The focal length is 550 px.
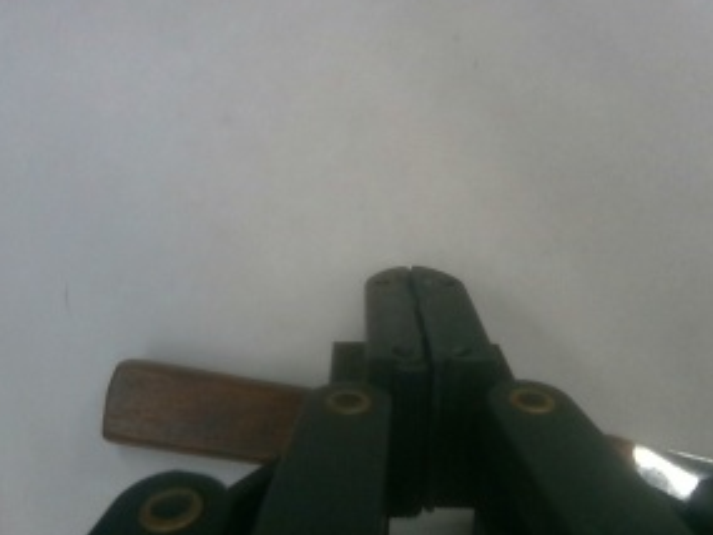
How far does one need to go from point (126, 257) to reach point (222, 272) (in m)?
0.023

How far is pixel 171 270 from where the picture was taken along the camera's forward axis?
0.397 feet

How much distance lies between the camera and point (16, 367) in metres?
0.120

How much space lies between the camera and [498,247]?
0.114m

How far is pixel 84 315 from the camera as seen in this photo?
121 mm

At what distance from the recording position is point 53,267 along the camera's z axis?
0.125 metres

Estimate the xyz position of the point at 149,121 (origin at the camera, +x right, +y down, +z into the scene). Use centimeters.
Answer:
(-4.9, -3.5, 13.1)

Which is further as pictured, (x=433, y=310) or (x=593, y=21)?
(x=593, y=21)

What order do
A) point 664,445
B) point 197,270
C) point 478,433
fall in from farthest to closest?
point 197,270 > point 664,445 > point 478,433

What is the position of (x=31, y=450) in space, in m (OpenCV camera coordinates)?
(-0.069, 0.039, 0.115)

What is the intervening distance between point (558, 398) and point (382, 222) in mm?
60

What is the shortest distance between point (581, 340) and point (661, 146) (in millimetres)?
46

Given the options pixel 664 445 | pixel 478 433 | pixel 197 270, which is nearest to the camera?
pixel 478 433

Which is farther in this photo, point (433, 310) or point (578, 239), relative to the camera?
point (578, 239)

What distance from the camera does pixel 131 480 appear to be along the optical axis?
106mm

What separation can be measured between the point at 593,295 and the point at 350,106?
6.7 centimetres

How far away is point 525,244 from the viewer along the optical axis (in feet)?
0.373

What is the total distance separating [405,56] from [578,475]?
102 mm

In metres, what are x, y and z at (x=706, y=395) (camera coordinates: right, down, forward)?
(0.067, 0.025, 0.103)

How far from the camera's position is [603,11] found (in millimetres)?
125

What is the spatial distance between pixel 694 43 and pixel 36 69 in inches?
6.19

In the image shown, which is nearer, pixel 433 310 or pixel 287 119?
pixel 433 310

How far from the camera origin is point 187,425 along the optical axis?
95 mm
